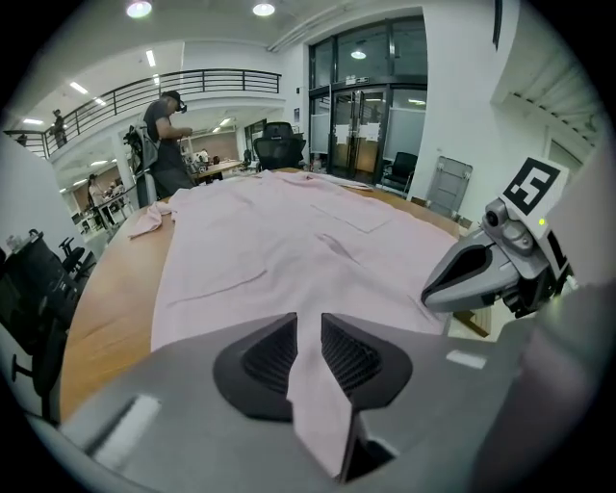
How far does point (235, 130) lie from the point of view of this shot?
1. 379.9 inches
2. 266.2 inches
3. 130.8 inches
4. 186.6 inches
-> 4. 186.6 inches
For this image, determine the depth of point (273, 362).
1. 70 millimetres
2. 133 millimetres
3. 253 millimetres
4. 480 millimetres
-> 1. 70 millimetres
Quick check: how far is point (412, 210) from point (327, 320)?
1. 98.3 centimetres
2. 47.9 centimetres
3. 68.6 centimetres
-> 2. 47.9 centimetres
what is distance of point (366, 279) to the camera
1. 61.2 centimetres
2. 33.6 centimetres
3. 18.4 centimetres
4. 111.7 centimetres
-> 3. 18.4 centimetres
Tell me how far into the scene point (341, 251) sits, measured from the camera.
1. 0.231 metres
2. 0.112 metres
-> 1. 0.231 metres
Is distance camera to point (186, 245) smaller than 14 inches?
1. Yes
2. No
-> 1. Yes
